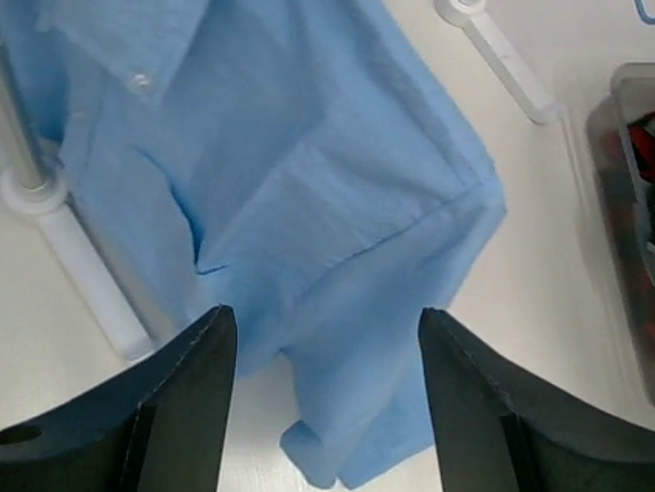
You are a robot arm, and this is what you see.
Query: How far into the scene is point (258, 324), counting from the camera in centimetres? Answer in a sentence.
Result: It's about 38.0 cm away.
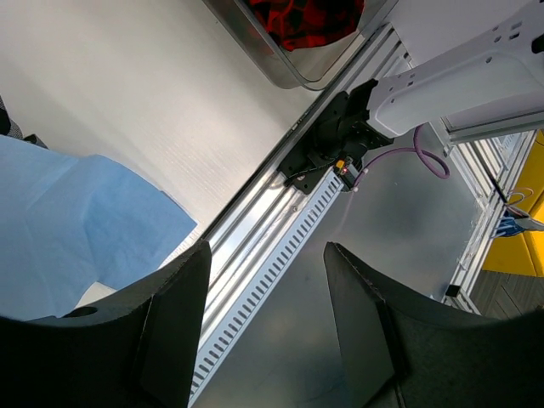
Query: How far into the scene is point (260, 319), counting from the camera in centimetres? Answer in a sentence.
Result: It's about 50.1 cm away.
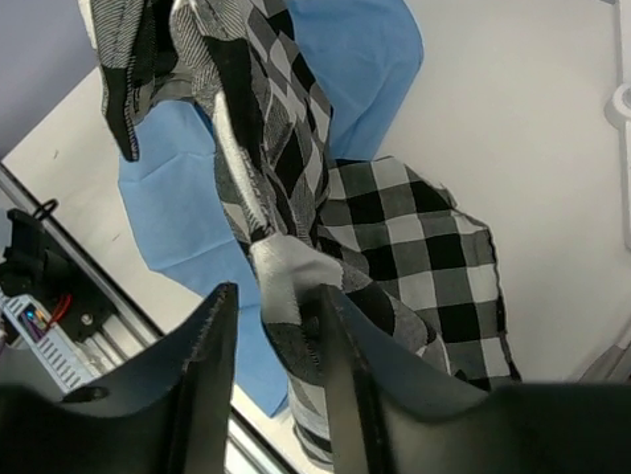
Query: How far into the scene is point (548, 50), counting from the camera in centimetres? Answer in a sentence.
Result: It's about 69.3 cm away.
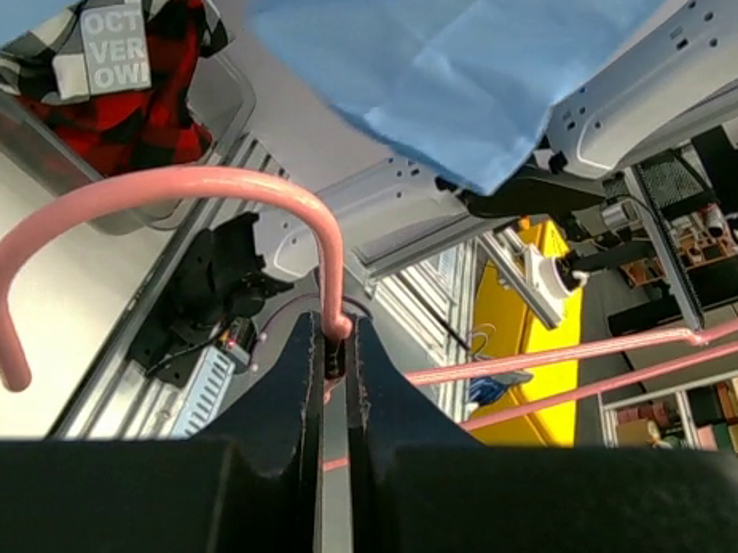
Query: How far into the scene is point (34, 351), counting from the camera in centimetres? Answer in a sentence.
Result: It's about 53.0 cm away.
